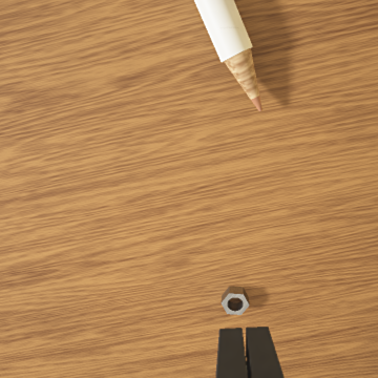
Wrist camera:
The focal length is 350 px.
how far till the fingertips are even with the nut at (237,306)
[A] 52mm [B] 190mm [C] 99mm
C
